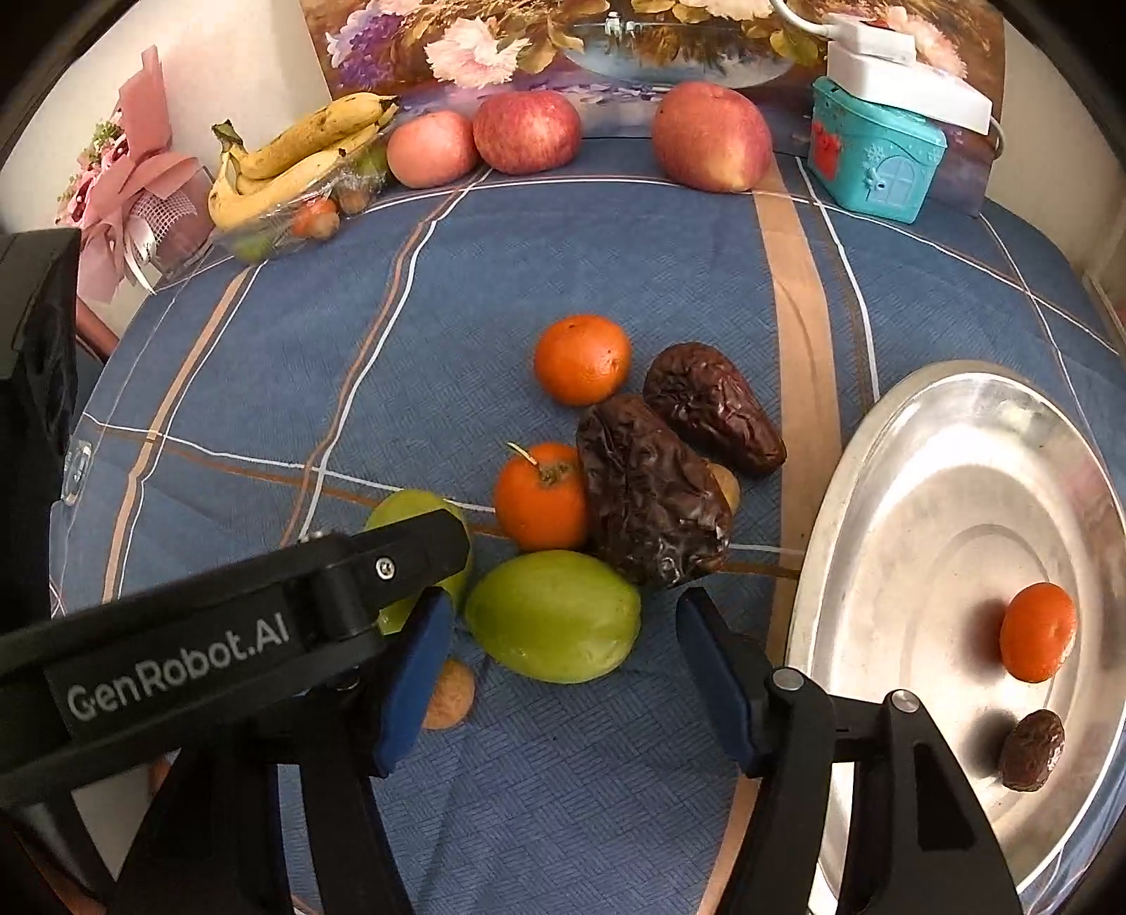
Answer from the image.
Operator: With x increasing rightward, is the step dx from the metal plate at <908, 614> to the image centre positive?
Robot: no
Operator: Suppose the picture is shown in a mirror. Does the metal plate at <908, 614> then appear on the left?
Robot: yes
